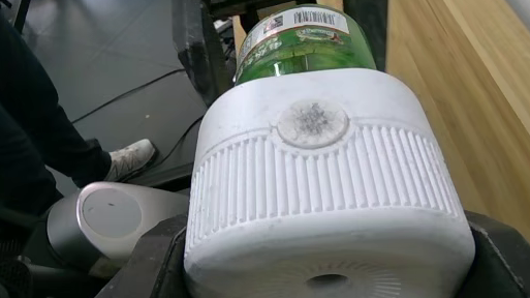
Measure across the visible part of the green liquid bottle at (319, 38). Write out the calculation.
Physical span ~ 3.8 cm
Edge pixels: (241, 48), (363, 34)
Span in pixels = sqrt((363 - 241)**2 + (48 - 34)**2) = 123 px
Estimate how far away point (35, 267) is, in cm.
32.7
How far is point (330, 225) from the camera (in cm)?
6.4
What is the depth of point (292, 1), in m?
0.174
